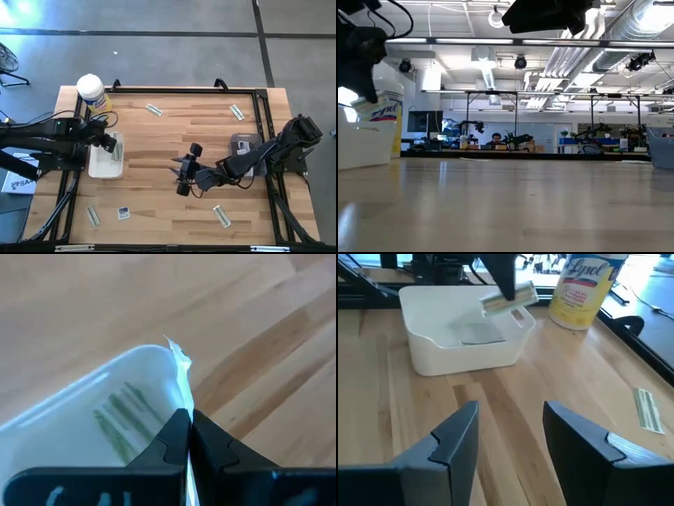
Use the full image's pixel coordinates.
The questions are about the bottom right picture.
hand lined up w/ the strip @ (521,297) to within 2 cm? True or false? False
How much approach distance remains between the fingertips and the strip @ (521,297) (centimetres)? 27.6 cm
